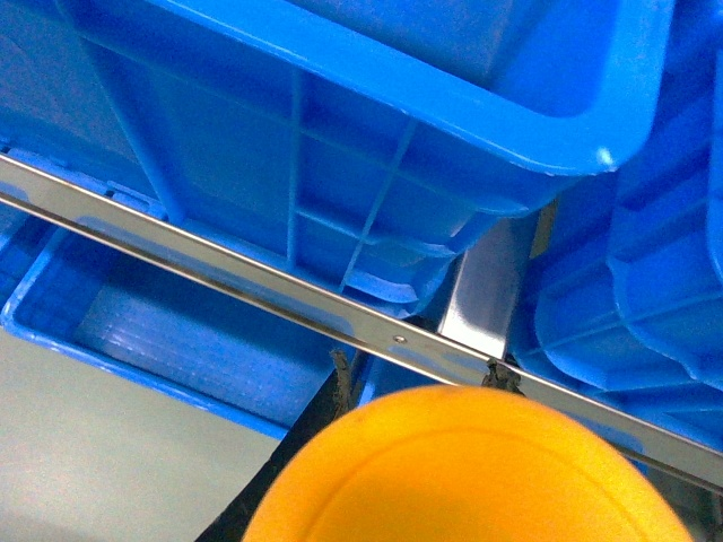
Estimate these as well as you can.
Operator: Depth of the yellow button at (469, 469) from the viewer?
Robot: about 6.8 centimetres
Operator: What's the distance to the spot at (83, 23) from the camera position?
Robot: about 11.4 centimetres
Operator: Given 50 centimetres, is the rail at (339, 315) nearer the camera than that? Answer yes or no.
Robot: yes
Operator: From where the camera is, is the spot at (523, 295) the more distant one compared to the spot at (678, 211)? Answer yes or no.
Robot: yes
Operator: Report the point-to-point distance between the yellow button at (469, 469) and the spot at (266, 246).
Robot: about 17.8 centimetres
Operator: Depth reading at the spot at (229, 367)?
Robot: about 71.9 centimetres
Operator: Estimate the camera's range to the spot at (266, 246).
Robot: about 22.6 centimetres
